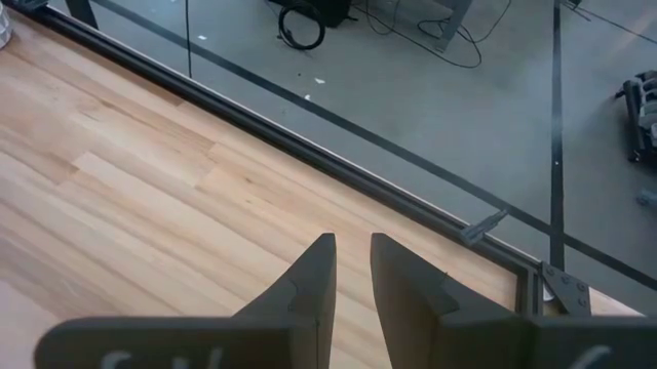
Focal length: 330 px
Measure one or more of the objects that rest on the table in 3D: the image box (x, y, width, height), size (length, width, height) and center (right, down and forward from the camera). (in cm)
black metal frame: [14, 7, 529, 309]; [77.3, 7.1, 2.1]; [-8.4, -5.9, 43.7] cm

